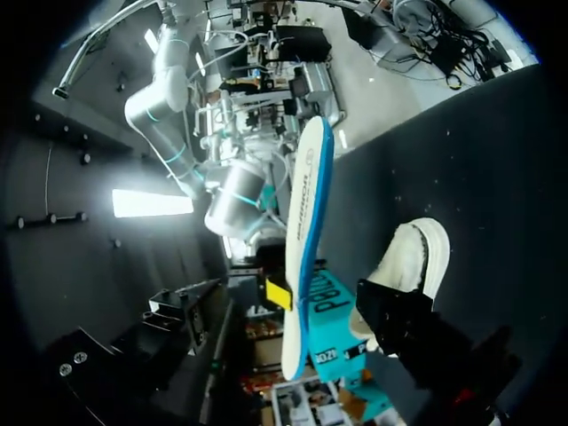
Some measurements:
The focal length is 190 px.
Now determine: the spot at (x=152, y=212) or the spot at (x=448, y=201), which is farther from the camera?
spot at (x=152, y=212)
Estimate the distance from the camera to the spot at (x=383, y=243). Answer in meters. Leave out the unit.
0.3
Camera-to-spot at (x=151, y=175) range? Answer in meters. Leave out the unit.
2.5
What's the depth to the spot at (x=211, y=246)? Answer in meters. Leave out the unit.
4.6
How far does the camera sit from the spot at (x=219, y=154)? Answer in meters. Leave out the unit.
1.4
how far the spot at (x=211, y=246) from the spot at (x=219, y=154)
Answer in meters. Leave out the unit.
3.8
